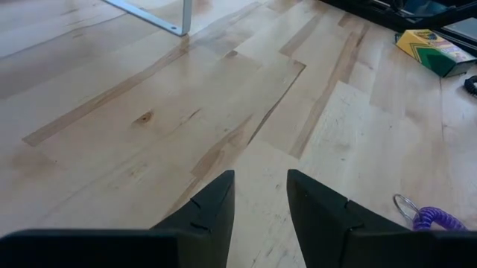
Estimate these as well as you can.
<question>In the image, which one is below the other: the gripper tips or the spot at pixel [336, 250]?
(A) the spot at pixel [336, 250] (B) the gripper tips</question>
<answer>(A)</answer>
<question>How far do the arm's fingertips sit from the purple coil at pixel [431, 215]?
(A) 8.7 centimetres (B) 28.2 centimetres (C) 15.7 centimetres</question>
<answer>(C)</answer>
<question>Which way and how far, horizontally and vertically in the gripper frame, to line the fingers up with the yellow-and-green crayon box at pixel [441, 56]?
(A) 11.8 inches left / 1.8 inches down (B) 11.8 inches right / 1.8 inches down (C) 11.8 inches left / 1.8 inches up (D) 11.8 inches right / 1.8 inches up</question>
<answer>(D)</answer>
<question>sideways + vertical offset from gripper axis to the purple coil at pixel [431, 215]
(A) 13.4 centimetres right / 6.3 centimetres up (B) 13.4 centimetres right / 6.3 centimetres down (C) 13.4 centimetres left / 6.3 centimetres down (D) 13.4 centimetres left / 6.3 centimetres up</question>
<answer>(B)</answer>
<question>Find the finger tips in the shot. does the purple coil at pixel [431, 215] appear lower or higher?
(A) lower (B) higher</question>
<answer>(A)</answer>
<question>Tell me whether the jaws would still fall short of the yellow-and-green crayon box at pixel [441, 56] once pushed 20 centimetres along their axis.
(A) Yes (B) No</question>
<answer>(A)</answer>
